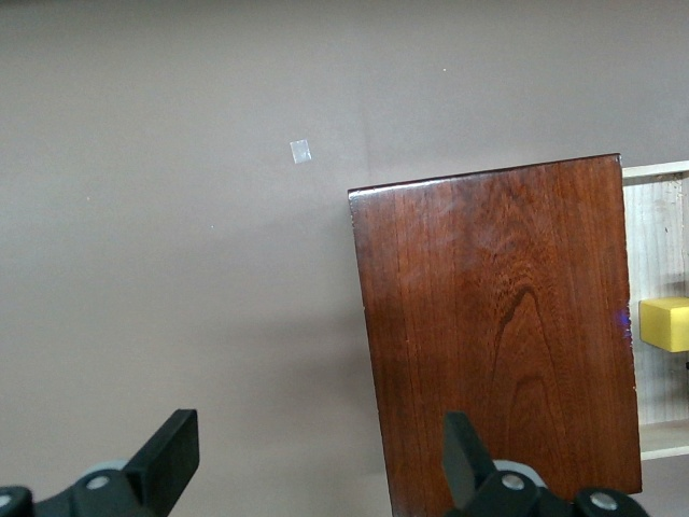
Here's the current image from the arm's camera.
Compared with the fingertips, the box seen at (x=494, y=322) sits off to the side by 15.1 centimetres to the right.
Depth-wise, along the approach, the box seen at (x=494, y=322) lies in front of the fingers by 23.6 centimetres.
